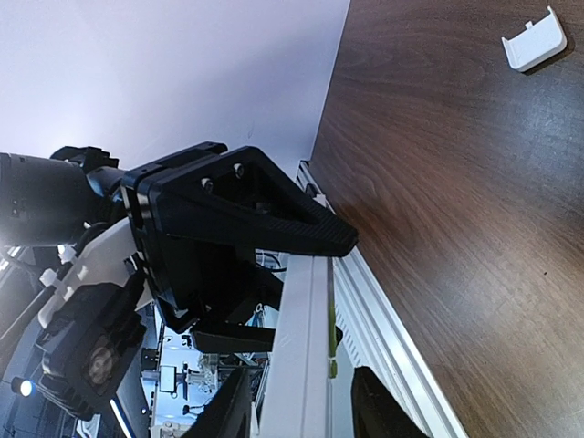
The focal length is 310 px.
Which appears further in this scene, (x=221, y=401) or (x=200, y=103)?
(x=200, y=103)

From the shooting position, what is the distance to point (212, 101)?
2.136ft

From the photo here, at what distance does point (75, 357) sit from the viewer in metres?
0.081

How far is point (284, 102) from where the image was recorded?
0.675m

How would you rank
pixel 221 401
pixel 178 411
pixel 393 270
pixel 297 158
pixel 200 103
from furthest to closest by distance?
pixel 178 411 > pixel 297 158 > pixel 200 103 > pixel 393 270 > pixel 221 401

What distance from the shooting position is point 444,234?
275mm

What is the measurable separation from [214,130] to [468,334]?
0.645 metres

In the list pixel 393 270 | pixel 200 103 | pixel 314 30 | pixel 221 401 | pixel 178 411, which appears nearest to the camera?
pixel 221 401

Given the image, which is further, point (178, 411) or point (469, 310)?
point (178, 411)

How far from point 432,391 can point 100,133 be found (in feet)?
2.683

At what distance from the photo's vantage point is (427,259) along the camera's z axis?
0.975 feet

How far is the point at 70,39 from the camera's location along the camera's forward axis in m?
0.507

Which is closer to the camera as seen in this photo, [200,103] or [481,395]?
[481,395]

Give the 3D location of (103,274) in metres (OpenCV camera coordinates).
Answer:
(-0.089, 0.026, 0.122)

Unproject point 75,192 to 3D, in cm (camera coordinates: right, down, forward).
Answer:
(-13.1, -1.5, 15.1)

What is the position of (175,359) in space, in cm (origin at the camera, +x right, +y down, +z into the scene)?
(-144.5, 171.3, 325.0)

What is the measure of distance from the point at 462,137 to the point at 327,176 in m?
0.353

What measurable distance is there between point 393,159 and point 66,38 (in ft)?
2.493

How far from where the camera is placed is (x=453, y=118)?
270 mm

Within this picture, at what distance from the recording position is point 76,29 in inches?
19.62

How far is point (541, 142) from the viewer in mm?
173

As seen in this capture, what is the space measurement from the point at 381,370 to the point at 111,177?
34.6 cm

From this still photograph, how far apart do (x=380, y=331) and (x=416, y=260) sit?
10.8 centimetres
